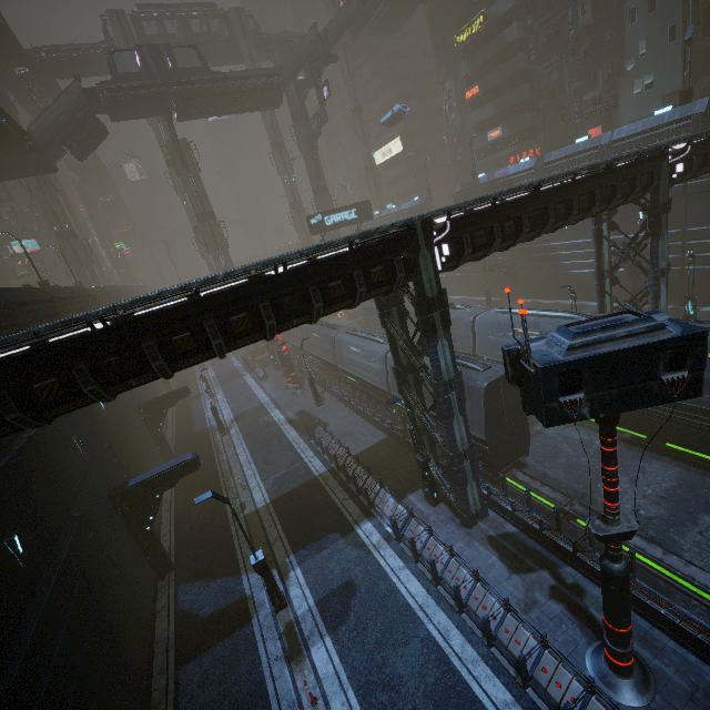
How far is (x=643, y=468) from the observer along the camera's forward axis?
1611 cm

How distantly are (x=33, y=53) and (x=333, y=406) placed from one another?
56.3m

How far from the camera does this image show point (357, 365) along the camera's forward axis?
101 feet

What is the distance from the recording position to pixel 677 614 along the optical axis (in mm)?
9531

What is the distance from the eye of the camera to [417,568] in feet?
43.9

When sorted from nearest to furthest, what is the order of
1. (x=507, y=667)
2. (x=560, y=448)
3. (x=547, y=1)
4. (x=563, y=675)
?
(x=563, y=675) < (x=507, y=667) < (x=560, y=448) < (x=547, y=1)

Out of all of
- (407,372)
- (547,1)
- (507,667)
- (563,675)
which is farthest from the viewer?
(547,1)

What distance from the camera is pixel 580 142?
30641mm

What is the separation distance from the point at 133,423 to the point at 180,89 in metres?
33.0

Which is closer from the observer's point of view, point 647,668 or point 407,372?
point 647,668

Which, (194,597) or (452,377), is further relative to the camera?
(194,597)

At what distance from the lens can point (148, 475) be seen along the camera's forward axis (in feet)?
50.4

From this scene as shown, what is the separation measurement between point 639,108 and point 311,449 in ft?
149

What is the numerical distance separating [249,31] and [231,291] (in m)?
63.0

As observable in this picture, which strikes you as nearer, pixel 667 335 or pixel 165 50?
pixel 667 335

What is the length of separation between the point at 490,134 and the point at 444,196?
22643mm

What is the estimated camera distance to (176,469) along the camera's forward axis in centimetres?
1570

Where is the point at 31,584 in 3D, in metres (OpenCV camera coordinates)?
(-8.13, 5.76, 8.93)

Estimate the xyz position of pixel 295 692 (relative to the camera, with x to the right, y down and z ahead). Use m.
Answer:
(-1.79, 10.21, 10.73)

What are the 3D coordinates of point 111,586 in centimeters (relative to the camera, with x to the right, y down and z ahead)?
(-829, 787, 1209)

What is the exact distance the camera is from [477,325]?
23.9m

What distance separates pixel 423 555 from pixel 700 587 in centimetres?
835

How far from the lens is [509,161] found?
4906 centimetres
